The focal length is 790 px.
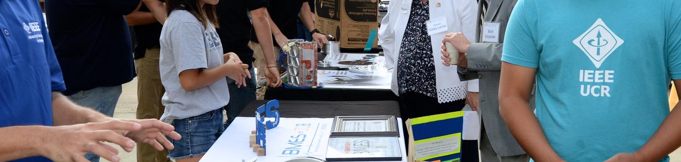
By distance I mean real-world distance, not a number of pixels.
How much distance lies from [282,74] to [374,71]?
2.38ft

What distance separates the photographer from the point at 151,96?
506 cm

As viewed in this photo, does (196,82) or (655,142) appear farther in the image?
(196,82)

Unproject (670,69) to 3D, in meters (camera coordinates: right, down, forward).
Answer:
(0.88, -0.03, 2.03)

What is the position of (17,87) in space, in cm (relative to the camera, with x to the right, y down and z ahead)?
(-67, 1, 175)

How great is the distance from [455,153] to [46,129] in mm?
2448

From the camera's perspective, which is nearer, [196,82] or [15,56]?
[15,56]

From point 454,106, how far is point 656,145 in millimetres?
2040

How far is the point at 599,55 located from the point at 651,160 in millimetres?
303

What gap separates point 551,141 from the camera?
2.10 m

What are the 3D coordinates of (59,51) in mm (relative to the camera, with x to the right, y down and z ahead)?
(-1402, -153, 4162)

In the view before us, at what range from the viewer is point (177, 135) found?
5.34 ft

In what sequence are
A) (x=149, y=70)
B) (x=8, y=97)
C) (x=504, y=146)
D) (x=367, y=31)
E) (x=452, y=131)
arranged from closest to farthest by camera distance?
1. (x=8, y=97)
2. (x=504, y=146)
3. (x=452, y=131)
4. (x=149, y=70)
5. (x=367, y=31)

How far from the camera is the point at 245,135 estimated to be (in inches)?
130

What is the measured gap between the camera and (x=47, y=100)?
6.23 feet

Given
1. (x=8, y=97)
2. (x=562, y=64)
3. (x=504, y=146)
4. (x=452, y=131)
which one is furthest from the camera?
(x=452, y=131)

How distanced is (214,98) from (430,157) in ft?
3.33

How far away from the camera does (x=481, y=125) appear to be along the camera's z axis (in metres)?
3.25

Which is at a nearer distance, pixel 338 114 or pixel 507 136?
pixel 507 136

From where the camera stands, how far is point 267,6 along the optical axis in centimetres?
597

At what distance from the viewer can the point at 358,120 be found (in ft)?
11.6

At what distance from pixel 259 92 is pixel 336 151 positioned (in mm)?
2592

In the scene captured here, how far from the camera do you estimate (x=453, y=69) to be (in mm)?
3806
